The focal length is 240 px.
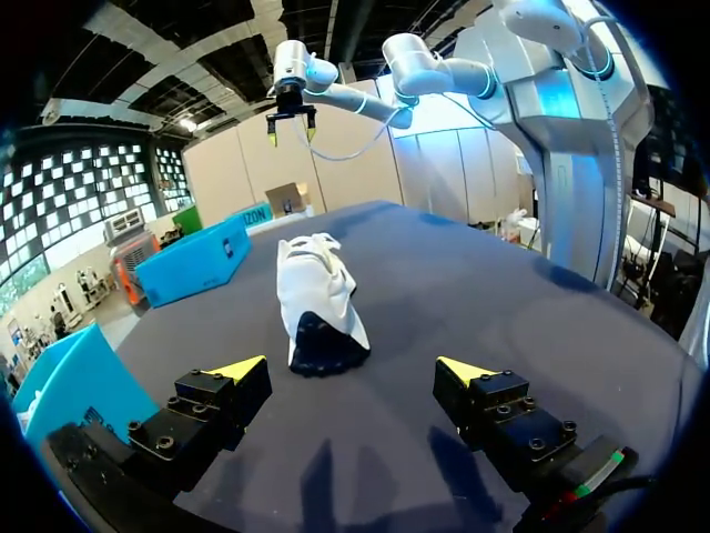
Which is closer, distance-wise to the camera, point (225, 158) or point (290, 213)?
point (290, 213)

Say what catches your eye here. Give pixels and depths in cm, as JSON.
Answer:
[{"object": "white sneaker", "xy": [315, 300], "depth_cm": 20.1}]

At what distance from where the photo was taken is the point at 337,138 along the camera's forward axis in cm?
209.0

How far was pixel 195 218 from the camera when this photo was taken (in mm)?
4356

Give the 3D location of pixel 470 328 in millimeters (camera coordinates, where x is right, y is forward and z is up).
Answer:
(135, 240, -64)

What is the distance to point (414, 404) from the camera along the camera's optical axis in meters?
0.174

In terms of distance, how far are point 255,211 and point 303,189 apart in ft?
1.587

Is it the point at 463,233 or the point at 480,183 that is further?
the point at 480,183

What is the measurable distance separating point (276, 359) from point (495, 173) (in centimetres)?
295.7

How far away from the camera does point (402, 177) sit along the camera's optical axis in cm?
228.6

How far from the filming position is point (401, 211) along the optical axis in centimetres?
84.7

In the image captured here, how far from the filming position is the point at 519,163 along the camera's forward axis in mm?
2163

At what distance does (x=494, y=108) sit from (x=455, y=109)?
1392 mm

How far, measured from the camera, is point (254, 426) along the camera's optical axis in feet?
0.574

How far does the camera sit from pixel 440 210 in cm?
246.3

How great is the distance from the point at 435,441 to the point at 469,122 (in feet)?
6.992

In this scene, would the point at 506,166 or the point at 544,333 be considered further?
the point at 506,166

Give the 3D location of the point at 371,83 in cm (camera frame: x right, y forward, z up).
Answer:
(17.9, 178.3, 187.4)
